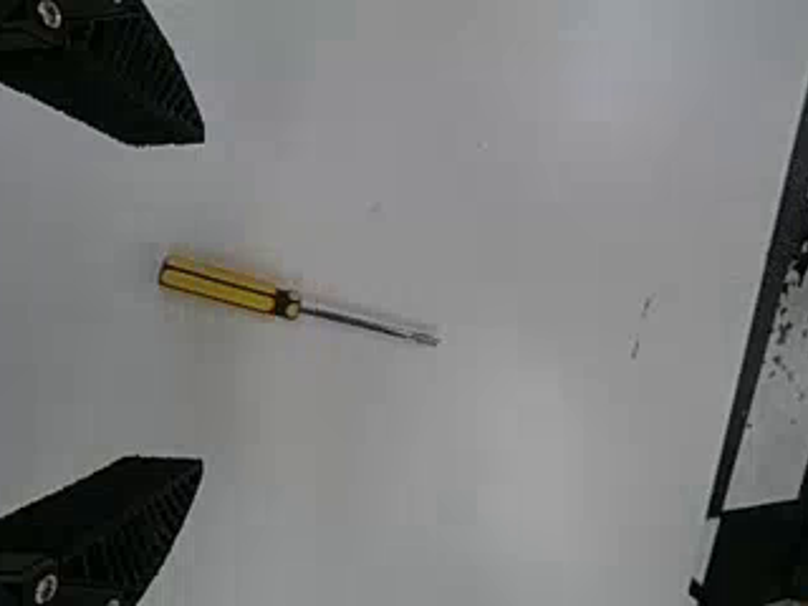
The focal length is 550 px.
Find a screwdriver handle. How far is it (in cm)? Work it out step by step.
Location: (188, 276)
Edge pixels: (163, 269), (302, 307)
Size in pixels = sqrt((302 - 163)^2 + (307 - 269)^2) = 144 px
Actual size: about 7.8 cm
Distance from the camera = focal length * actual size / size in pixels = 550 * 7.8 / 144 = 29.8 cm
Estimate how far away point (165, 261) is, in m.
0.292
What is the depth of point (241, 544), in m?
0.364
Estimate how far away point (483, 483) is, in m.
0.432
